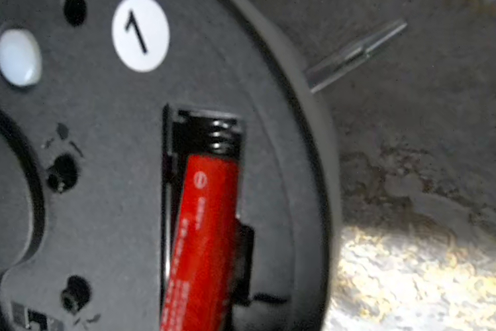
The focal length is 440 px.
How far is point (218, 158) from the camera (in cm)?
9.0
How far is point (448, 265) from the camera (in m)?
0.121
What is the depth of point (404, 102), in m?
0.115
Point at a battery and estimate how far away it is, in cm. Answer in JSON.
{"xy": [199, 280], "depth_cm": 9.1}
